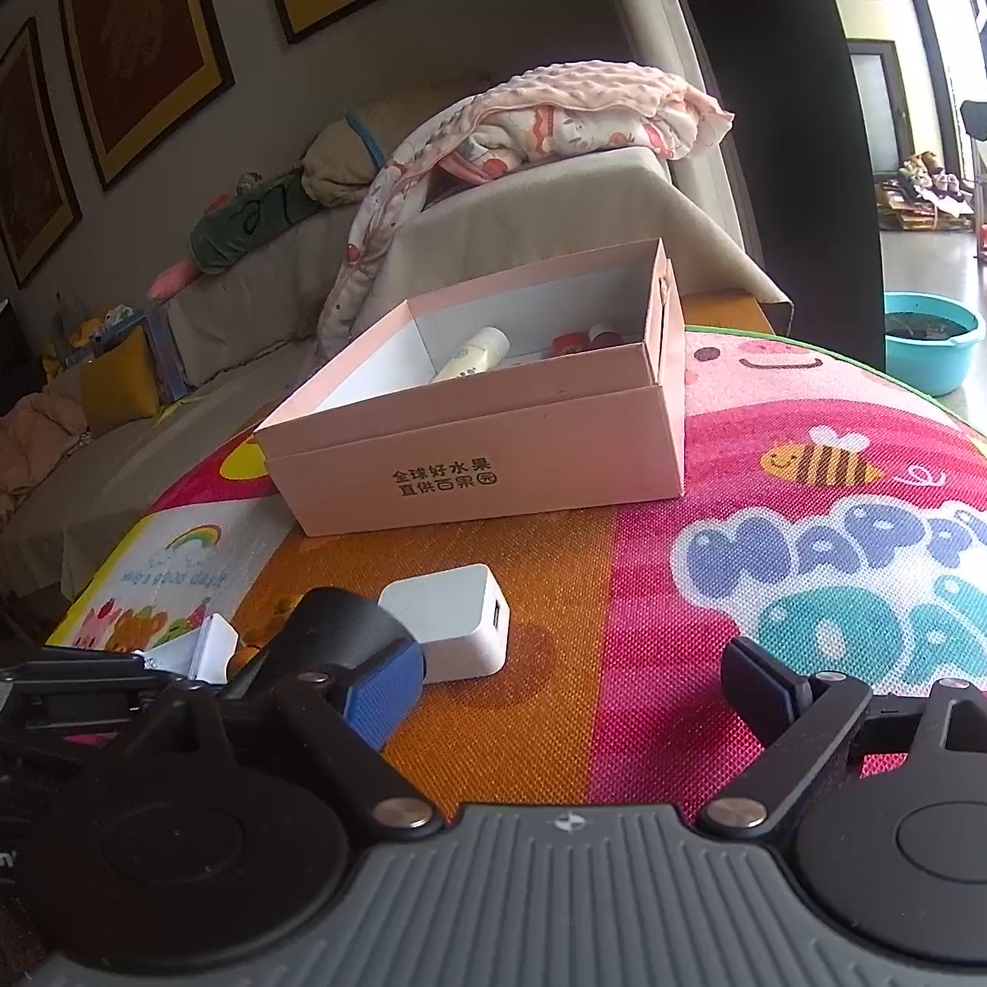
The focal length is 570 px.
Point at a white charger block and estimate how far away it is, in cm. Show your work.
Location: (456, 616)
Edges: (436, 572), (460, 680)
Size in the image = sqrt((460 - 436)**2 + (680 - 572)**2) = 111 px
True size ~ 3.6 cm
Depth = focal length * true size / size in the image = 570 * 3.6 / 111 = 18.5 cm
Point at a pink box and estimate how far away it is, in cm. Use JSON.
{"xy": [487, 456], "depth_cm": 23.2}
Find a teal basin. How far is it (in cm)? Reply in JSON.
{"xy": [934, 351], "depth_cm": 105.1}
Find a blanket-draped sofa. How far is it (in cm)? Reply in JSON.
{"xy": [562, 198], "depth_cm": 43.1}
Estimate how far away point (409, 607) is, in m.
0.175
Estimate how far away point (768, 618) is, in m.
0.170
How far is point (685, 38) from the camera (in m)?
0.578
